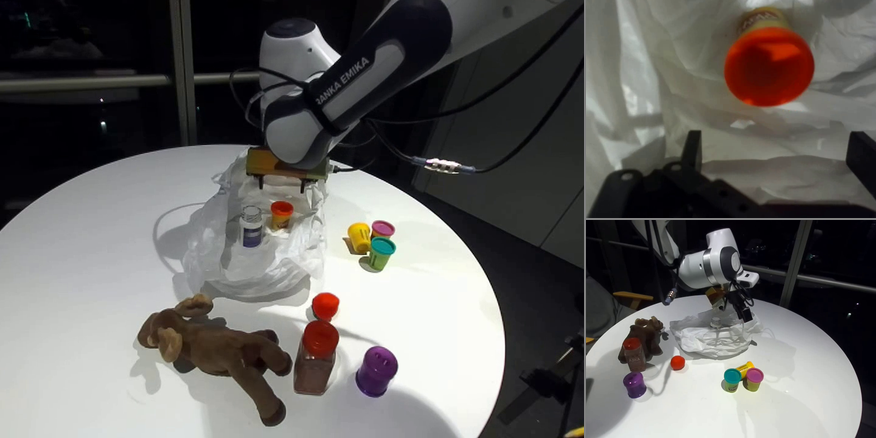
From the camera's point of view, is the surface at 664,40 or the surface at 859,146 farther away?

the surface at 664,40

Next: the surface at 628,189 or the orange tub at 769,71, which is closer to the camera?

the surface at 628,189

Please tell me the depth of the surface at 748,205 as seen from the camera.

87 millimetres

